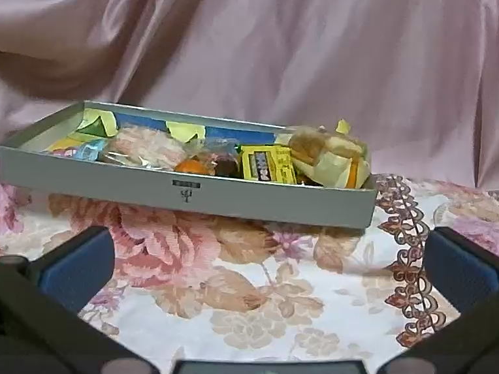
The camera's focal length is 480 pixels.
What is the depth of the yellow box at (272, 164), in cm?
46.2
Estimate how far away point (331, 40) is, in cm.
70.0
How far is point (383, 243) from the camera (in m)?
0.411
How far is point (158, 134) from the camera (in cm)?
47.1
